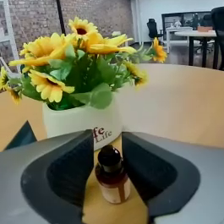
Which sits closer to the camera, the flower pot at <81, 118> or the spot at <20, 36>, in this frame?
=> the flower pot at <81, 118>
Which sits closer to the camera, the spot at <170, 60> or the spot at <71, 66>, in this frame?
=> the spot at <71, 66>
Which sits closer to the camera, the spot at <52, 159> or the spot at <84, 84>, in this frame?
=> the spot at <52, 159>
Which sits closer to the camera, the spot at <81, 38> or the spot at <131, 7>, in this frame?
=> the spot at <81, 38>
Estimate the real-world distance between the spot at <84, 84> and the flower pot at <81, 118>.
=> approximately 4.6 cm
